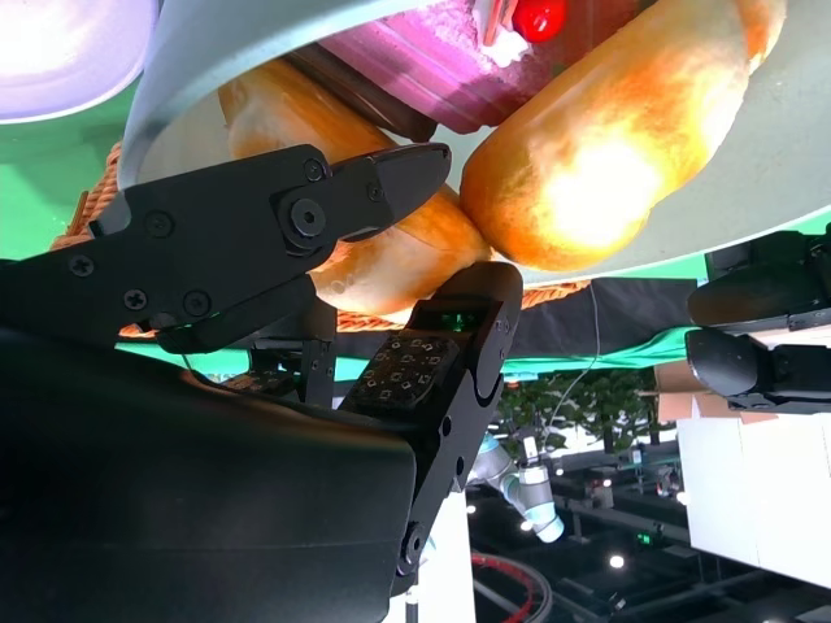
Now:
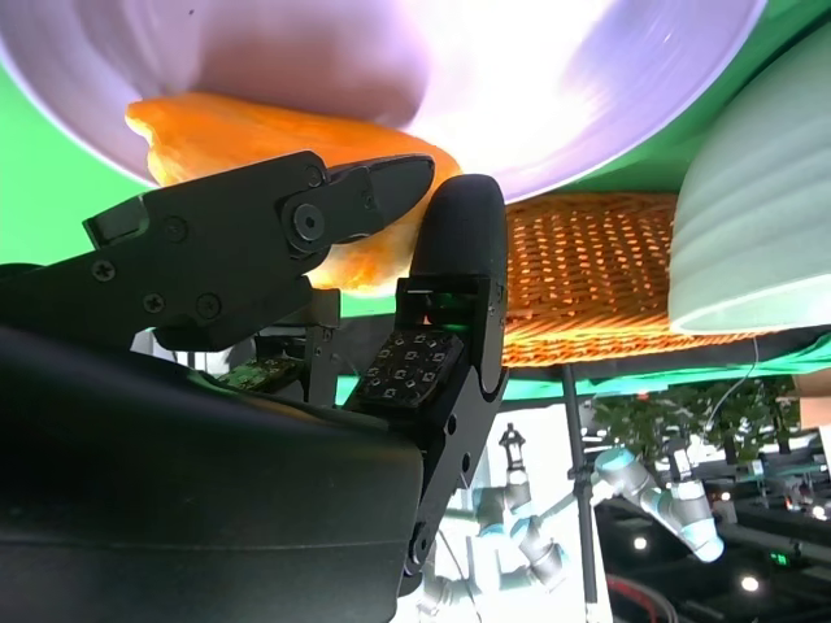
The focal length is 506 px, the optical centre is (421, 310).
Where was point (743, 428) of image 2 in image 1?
[621, 420]
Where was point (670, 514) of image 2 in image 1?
[517, 498]
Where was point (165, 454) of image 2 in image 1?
on the gripper
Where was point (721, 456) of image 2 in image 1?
[600, 445]
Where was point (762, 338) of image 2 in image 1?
[605, 331]
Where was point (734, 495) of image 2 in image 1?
[614, 481]
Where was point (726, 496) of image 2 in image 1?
[607, 483]
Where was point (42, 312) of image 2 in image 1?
on the gripper
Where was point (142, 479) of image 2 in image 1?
on the gripper
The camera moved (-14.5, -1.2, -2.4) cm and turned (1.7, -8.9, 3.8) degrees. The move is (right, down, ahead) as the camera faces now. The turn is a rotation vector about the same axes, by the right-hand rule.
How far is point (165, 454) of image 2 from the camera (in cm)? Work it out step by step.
Match in image 1: it moves with the camera, so can't triangulate
Depth by eye: about 6.6 cm
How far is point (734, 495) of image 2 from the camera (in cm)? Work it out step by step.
Match in image 1: (614, 481)
Lens distortion: small
With the camera's turn undone = (614, 481) rotated by (-1.7, 8.9, -3.8) degrees = (726, 495)
Disparity in x = 726 - 734 = -8 px, too small to triangulate
Depth by eye: about 625.0 cm
